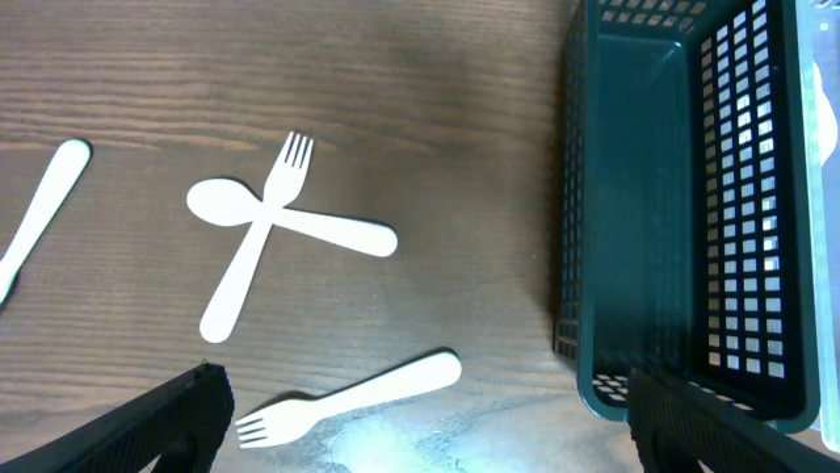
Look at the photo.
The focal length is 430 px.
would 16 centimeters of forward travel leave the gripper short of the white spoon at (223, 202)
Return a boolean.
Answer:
true
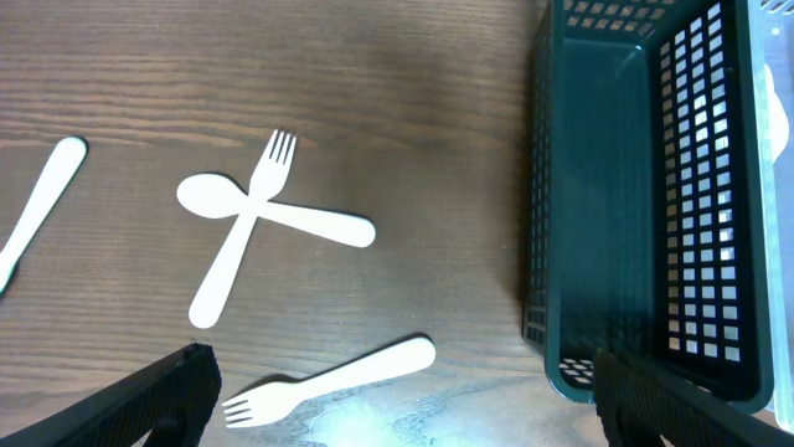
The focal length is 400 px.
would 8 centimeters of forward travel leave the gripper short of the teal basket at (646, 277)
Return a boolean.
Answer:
true
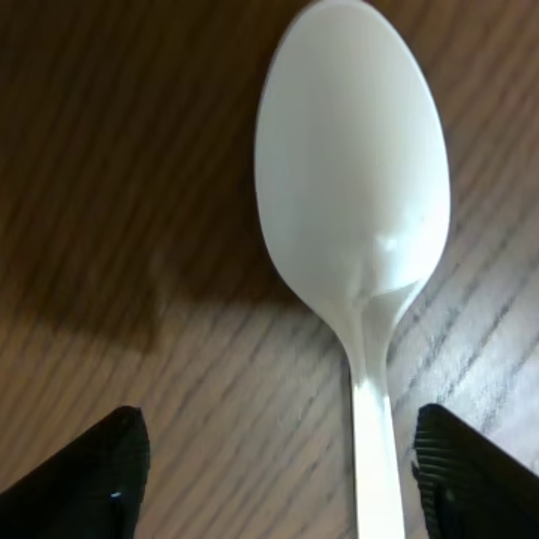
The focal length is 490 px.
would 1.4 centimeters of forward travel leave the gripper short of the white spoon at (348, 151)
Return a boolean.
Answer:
true
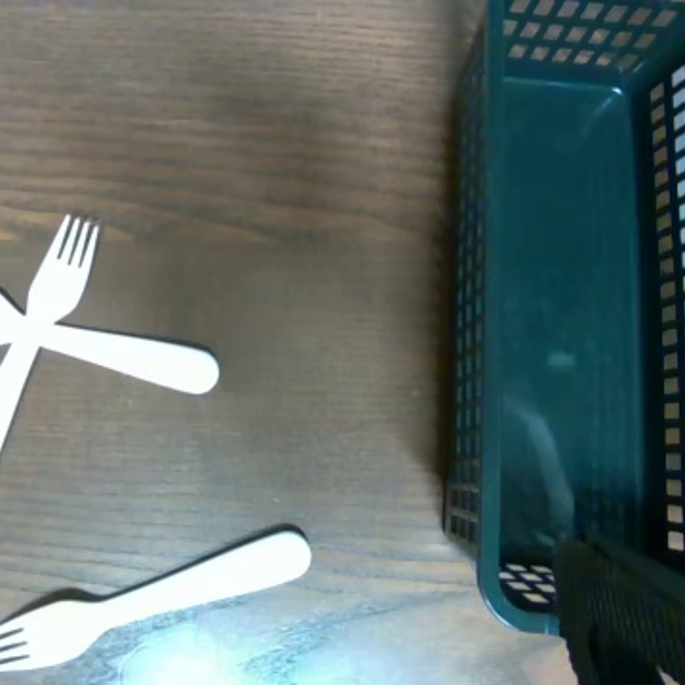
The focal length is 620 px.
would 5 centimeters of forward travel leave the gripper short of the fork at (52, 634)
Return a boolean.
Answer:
true
